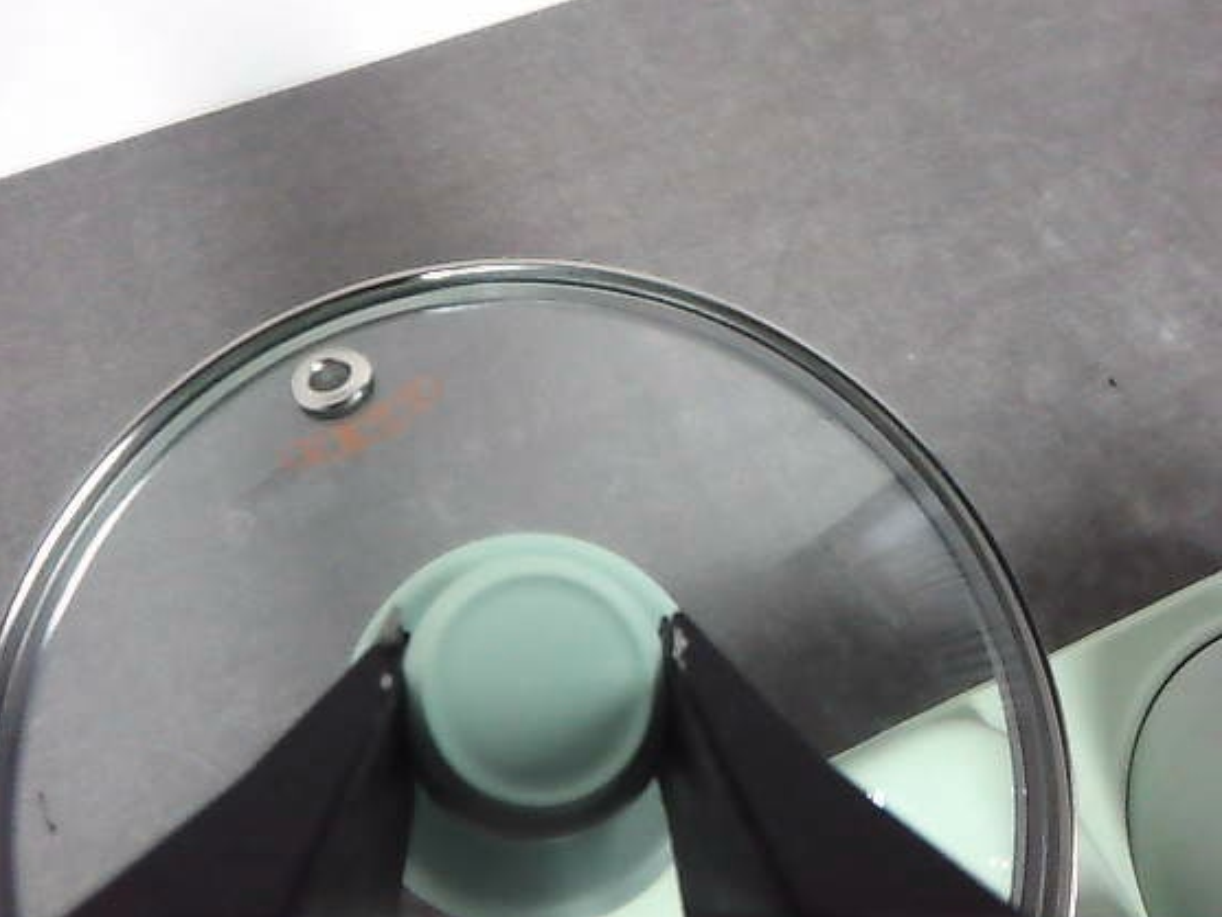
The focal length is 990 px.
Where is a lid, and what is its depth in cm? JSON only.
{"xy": [395, 496], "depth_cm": 17.6}
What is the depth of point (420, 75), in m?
0.49
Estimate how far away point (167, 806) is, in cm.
16.5
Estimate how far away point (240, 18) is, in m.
0.45
